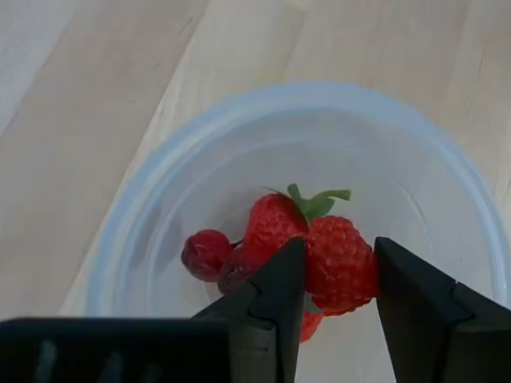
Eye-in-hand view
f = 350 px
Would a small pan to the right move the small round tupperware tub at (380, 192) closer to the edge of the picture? no
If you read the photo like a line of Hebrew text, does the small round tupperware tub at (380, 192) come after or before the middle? before
